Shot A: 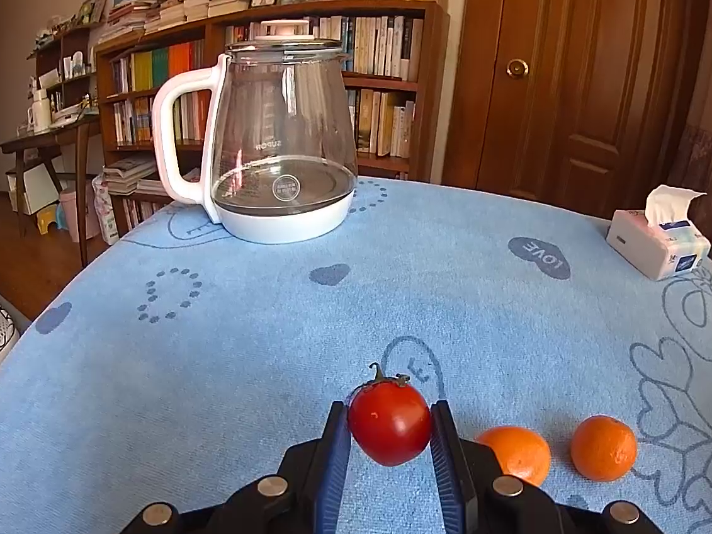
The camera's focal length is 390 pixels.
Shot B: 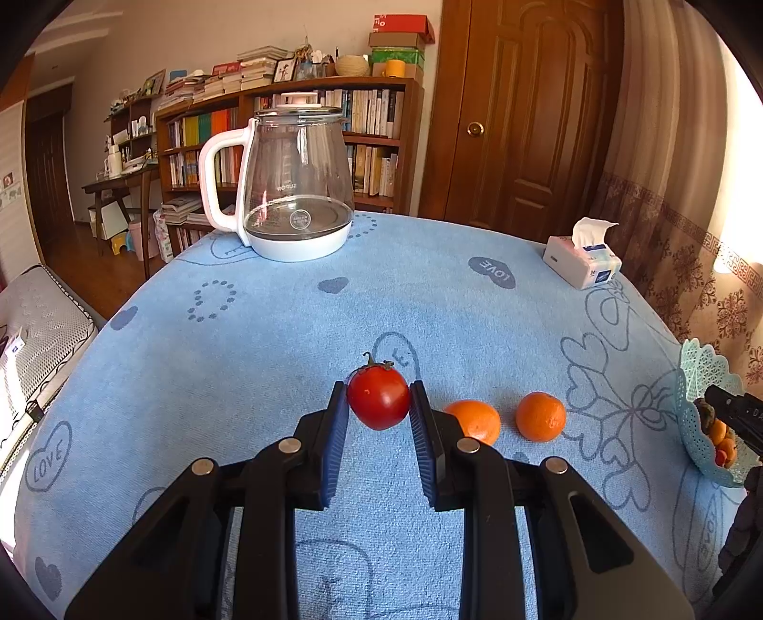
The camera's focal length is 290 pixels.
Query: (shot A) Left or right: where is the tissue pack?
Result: right
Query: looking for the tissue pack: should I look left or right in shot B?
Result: right
